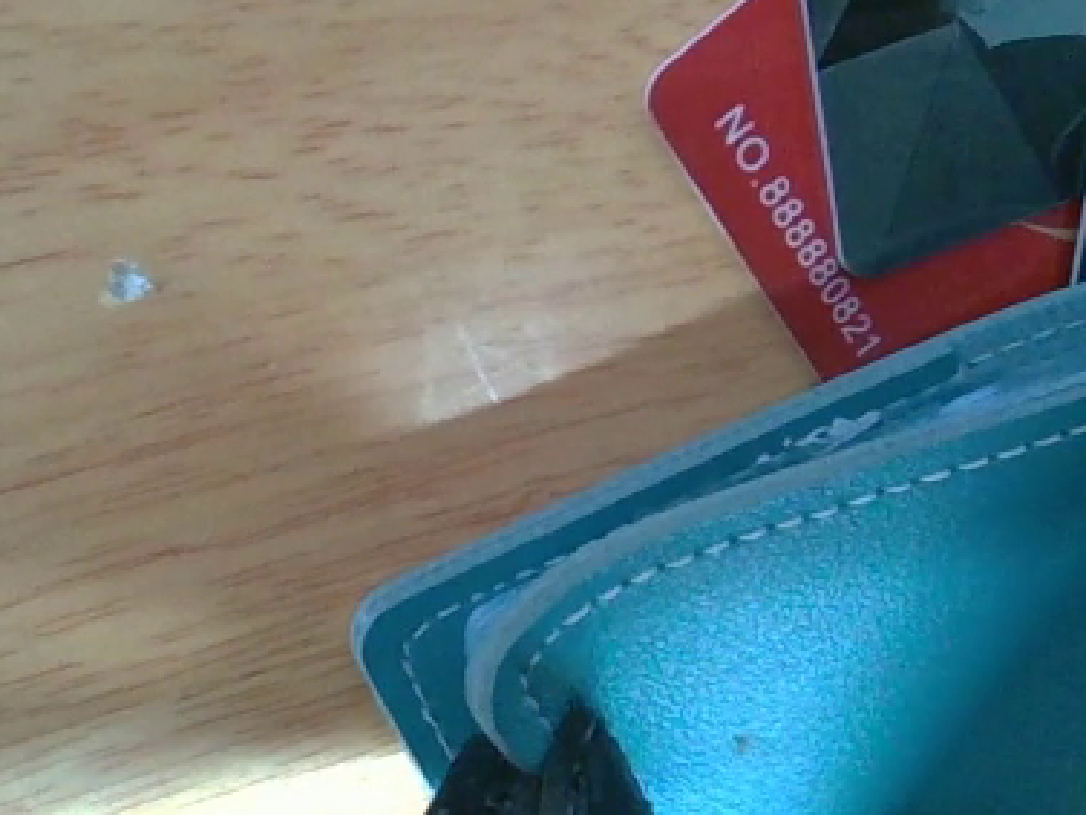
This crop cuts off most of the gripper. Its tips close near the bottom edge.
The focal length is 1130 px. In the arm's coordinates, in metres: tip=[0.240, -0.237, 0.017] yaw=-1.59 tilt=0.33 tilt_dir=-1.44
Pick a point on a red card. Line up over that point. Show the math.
Red card: pixel (733, 102)
Where the gripper would land: (502, 721)
Gap right in the picture ≈ 0.018 m
Gap up in the picture ≈ 0.055 m
Picture right, in the arm's axes = (cos(yaw), sin(yaw)) = (cos(-1.59), sin(-1.59)) = (-0.019, -1.000)
Picture up, in the arm's axes = (-sin(yaw), cos(yaw)) = (1.000, -0.019)
Move = gap right × picture right + gap up × picture up = 0.018 × (-0.019, -1.000) + 0.055 × (1.000, -0.019) = (0.055, -0.019) m
New position = tip + move = (0.240, -0.237) + (0.055, -0.019) = (0.295, -0.256) m
Length of the move = √(0.055² + (-0.019)²) = 0.058 m
Already lined up (within 0.02 m)? 0.058 ≥ 0.02, so no
